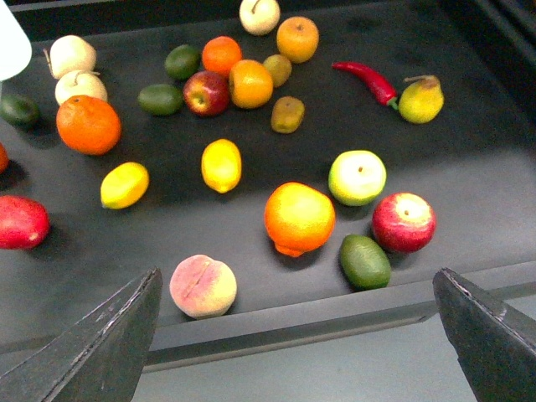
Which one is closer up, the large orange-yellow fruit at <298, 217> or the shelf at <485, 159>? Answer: the large orange-yellow fruit
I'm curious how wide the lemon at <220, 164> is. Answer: 2.5 inches
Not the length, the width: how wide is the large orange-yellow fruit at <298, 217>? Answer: 3.8 inches
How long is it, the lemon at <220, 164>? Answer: 3.5 inches
